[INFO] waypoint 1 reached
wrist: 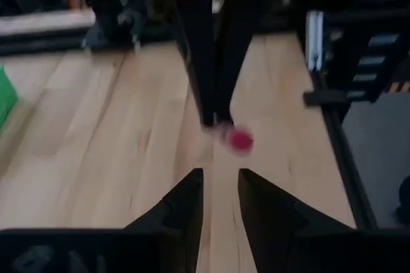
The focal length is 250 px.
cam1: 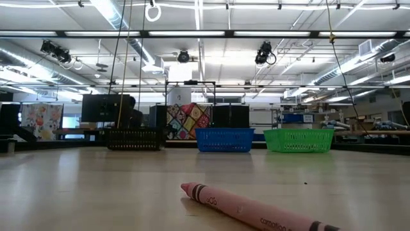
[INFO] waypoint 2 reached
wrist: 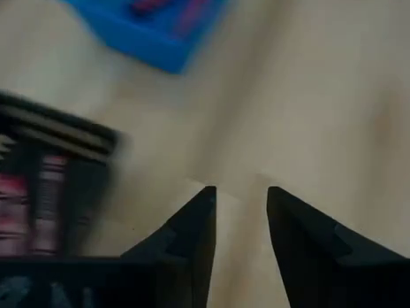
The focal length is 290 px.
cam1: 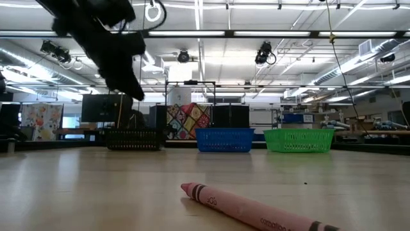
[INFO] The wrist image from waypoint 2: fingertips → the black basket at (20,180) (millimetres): 189
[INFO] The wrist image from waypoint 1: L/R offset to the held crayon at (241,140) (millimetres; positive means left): -4
